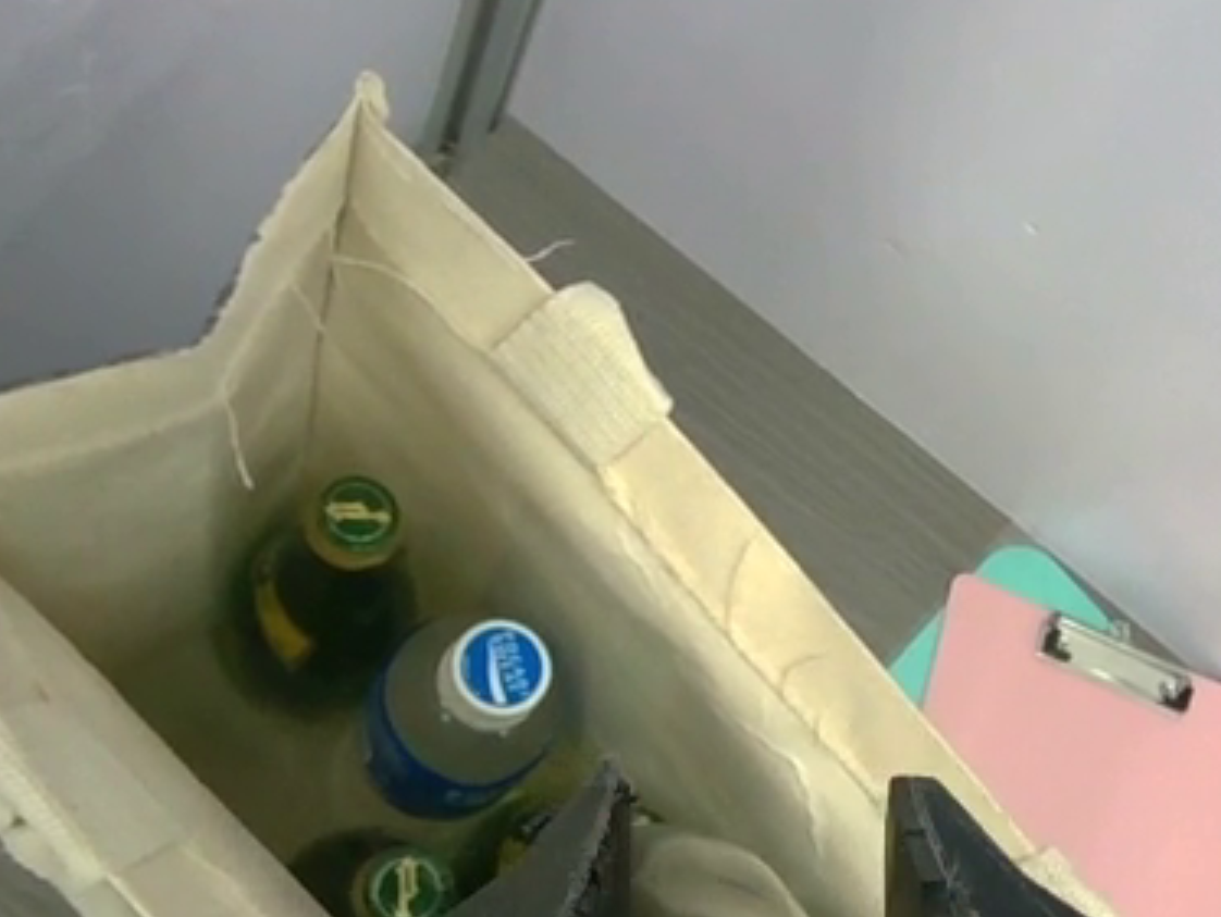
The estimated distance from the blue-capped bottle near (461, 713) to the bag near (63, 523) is 12.0 cm.
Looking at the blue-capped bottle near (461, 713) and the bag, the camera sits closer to the bag.
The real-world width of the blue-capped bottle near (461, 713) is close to 6.4 cm.
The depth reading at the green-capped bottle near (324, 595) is 42.7 cm.
